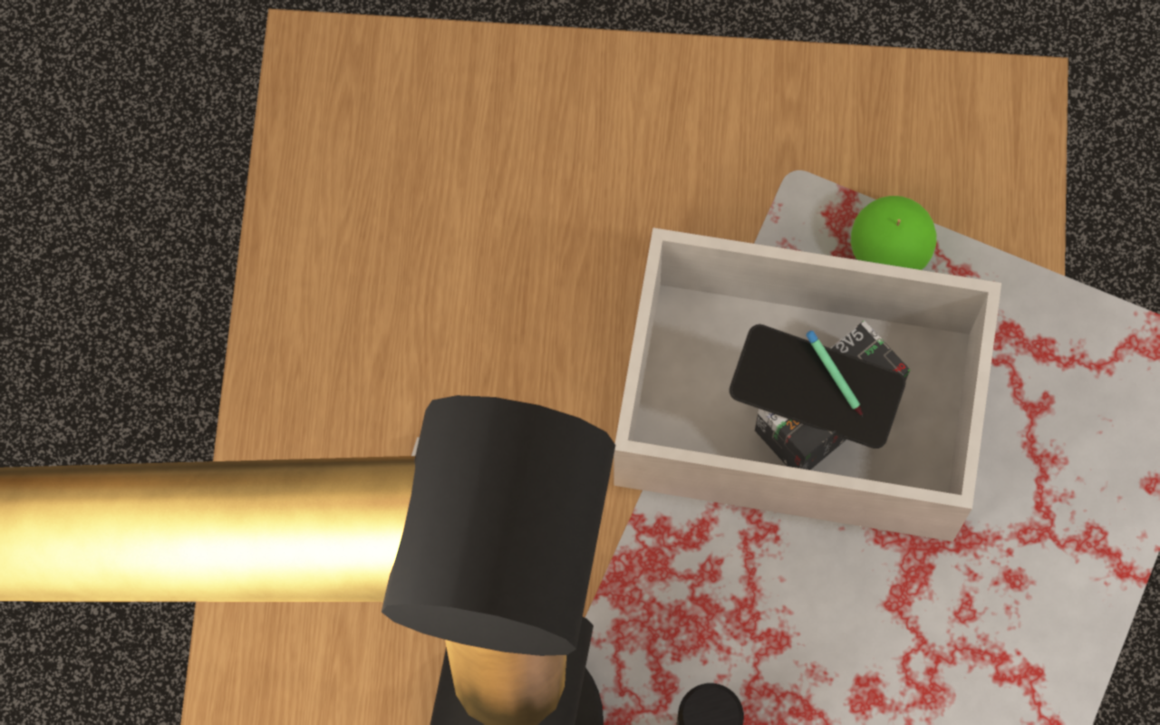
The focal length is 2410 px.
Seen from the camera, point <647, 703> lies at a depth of 207 centimeters.
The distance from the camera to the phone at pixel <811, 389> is 206 centimeters.
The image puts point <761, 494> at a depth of 207 centimeters.
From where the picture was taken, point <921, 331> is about 216 centimeters away.
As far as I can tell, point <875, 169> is 221 centimeters from the camera.
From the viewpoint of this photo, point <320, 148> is 223 centimeters away.
